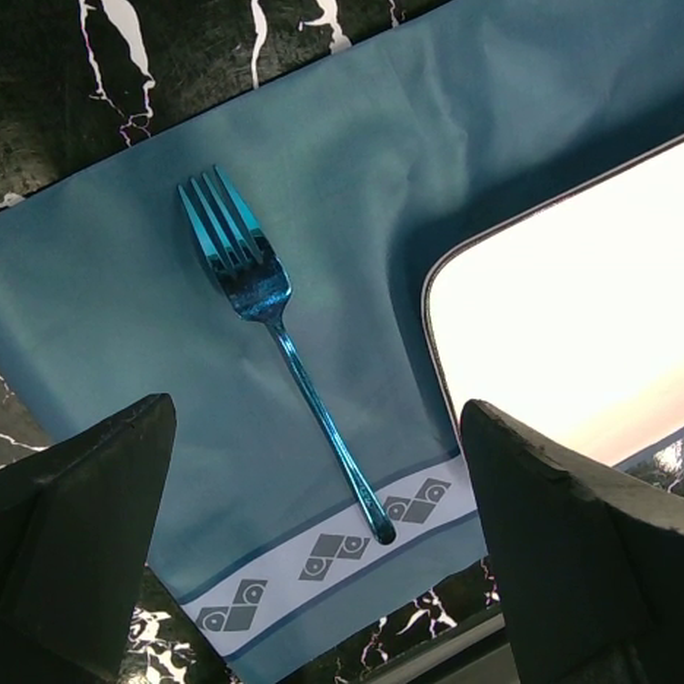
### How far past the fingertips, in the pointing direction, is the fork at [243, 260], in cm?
Looks like 8 centimetres.

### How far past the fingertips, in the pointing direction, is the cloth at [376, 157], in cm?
Looks like 12 centimetres.

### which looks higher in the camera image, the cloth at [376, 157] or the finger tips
The cloth at [376, 157] is higher in the camera image.

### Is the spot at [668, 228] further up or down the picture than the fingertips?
In the picture, the spot at [668, 228] appears further up.

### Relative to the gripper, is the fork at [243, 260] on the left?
yep

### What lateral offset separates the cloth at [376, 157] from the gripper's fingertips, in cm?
2 centimetres right, more or less.

